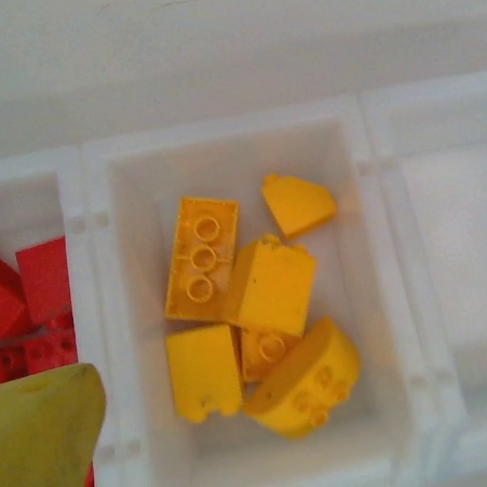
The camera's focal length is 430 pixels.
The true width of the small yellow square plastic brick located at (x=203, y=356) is 32 mm.
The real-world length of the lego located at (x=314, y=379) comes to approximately 58 mm.
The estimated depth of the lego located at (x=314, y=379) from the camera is 206 mm.
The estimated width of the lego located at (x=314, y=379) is 34 mm.
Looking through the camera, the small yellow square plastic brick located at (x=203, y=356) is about 203 mm away.
